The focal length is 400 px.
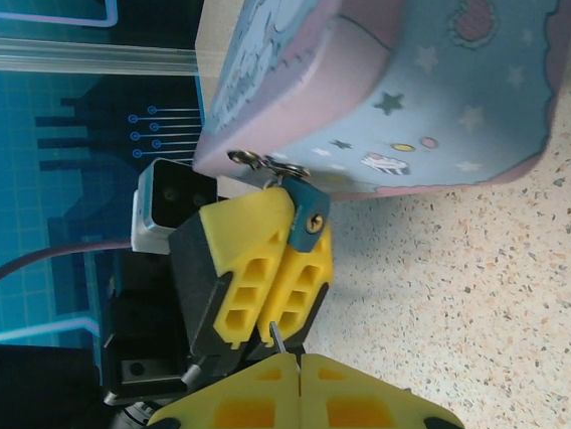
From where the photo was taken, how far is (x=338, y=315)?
0.33 meters

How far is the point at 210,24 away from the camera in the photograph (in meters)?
0.65

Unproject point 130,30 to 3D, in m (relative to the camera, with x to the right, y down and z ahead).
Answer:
(-0.293, -0.347, 0.758)

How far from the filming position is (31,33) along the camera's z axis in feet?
2.38

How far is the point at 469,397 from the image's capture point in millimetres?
200

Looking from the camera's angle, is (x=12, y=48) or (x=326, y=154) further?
(x=12, y=48)

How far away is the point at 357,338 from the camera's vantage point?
1.000 feet

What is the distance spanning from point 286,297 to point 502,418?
0.12m

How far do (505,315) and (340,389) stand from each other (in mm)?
140

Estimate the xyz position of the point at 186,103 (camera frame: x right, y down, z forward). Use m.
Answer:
(-0.210, -0.236, 0.849)

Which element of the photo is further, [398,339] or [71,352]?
[398,339]

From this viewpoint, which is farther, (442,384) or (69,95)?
(69,95)

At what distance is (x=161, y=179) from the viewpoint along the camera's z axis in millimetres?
221

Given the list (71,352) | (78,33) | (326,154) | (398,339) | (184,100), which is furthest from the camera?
(184,100)

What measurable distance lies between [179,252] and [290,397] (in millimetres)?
117

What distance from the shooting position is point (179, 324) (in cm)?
17.8

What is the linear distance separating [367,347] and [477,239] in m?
0.14

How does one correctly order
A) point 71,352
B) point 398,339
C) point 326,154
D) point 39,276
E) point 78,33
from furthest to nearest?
point 78,33 → point 39,276 → point 398,339 → point 71,352 → point 326,154

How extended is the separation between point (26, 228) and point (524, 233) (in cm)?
77.5

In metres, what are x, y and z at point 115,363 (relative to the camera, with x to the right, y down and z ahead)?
(-0.071, 0.062, 0.163)

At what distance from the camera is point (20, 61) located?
2.432 feet

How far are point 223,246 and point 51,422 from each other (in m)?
0.14

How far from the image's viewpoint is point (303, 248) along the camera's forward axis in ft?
0.50
